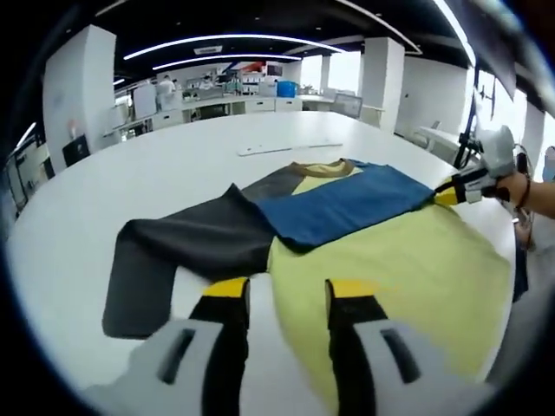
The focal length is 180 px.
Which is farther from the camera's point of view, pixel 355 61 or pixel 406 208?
pixel 355 61

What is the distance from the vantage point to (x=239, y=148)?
43.0cm

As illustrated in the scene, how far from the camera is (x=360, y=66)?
387.9 centimetres

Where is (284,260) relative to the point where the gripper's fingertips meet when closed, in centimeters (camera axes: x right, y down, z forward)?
(0.2, 0.4, 4.8)

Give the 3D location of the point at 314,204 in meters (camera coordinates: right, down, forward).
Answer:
(0.038, 0.001, 0.244)

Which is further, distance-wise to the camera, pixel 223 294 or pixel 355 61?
pixel 355 61

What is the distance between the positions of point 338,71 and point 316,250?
21.087 feet

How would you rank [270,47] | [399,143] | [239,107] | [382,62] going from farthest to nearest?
[270,47]
[382,62]
[239,107]
[399,143]

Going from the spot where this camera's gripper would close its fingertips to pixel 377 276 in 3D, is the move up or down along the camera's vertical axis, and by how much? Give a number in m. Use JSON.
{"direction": "down", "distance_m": 0.022}

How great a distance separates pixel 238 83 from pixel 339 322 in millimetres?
6234

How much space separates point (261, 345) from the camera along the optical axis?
4.24 inches

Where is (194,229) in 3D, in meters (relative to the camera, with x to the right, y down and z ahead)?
(-0.103, 0.029, 0.189)

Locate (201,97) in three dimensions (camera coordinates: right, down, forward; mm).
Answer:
(-1598, -2022, 2785)

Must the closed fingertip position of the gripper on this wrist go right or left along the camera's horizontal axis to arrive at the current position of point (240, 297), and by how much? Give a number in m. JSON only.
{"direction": "left", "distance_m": 0.021}

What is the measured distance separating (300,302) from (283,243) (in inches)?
2.63

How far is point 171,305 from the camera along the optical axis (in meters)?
0.123

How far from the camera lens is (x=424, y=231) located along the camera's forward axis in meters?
0.209

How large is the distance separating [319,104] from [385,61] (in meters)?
2.255

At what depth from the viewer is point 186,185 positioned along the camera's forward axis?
289 millimetres

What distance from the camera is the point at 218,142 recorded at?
0.481 m

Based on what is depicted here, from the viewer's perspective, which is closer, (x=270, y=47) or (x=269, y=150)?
(x=269, y=150)

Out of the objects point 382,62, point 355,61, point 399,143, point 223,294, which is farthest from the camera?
point 355,61

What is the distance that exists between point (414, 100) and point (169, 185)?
219.90 inches

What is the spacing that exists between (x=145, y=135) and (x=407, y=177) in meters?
1.054

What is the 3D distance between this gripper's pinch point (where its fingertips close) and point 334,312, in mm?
54

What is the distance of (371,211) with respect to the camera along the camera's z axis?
0.788 feet

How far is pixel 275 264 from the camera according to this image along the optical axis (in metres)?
0.166
